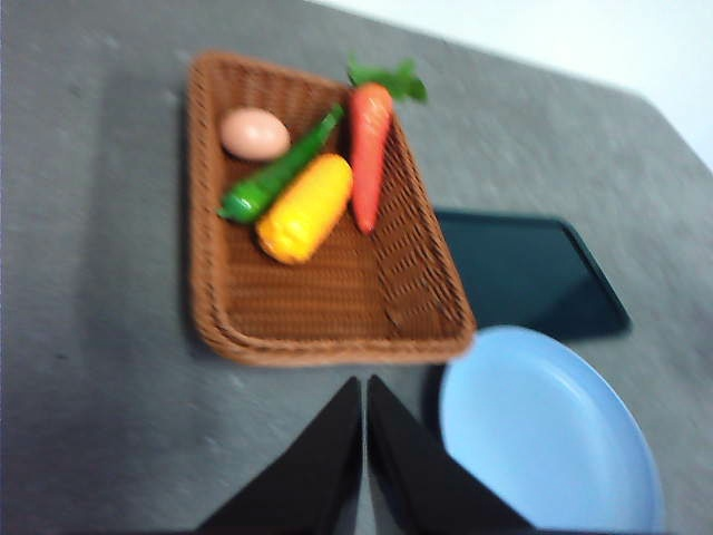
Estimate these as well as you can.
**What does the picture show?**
It shows a gripper's view of a brown basket of food items, with a dark tray and a light blue plate nearby.

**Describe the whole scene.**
A brown woven basket sits on a dark grey surface, holding a pinkish egg, a green pepper, a yellow corn-like item and a reddish carrot with a green top. A dark tray and a light blue plate are to its right. Dark gripper fingers show at the bottom edge.

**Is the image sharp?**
No, it's somewhat soft and blurry.

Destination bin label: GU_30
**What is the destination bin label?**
GU_30

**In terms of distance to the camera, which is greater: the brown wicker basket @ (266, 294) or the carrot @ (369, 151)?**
The carrot

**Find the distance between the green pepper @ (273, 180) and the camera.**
0.407 m

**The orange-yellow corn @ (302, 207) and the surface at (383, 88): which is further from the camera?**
The surface at (383, 88)

